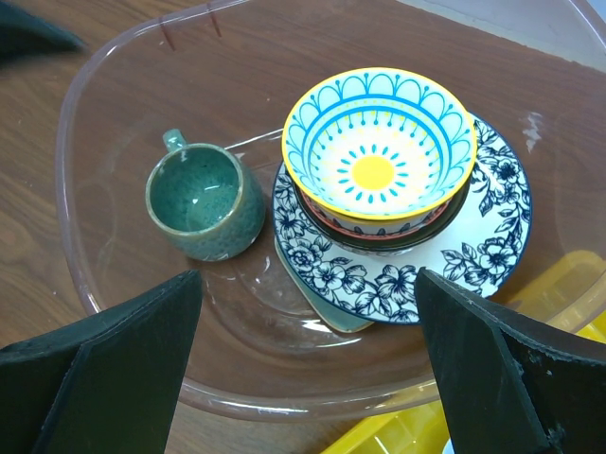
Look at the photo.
### Compute the norm of the vector from the spot at [151, 190] to the spot at [55, 400].
A) 60.7 centimetres
B) 29.6 centimetres
B) 29.6 centimetres

### what depth is the spot at [68, 263] at
A) 39.5 centimetres
B) 15.1 centimetres
C) 24.4 centimetres
D) 63.9 centimetres
C) 24.4 centimetres

### At what distance from the camera does the spot at [151, 190] appear?
A) 17.3 centimetres
B) 33.6 centimetres
C) 65.2 centimetres
D) 8.9 centimetres
B) 33.6 centimetres

### Is the spot at [17, 33] less than 30 centimetres out from the lens?
A) Yes
B) No
A) Yes

### Let me know the depth of the spot at [55, 400].
A) 13.1 centimetres
B) 6.6 centimetres
B) 6.6 centimetres

### What depth would a depth sensor at the camera report for the spot at [151, 414]?
A) 14.8 centimetres
B) 10.3 centimetres
C) 21.1 centimetres
D) 30.1 centimetres
B) 10.3 centimetres

### What's the distance from my viewpoint to the spot at [168, 66]?
A) 64.5 centimetres
B) 125.3 centimetres
C) 33.2 centimetres
D) 243.7 centimetres
C) 33.2 centimetres

### how far the spot at [168, 66] from the spot at [17, 33]
A) 3.5 centimetres
B) 16.5 centimetres
C) 1.6 centimetres
D) 7.6 centimetres
B) 16.5 centimetres

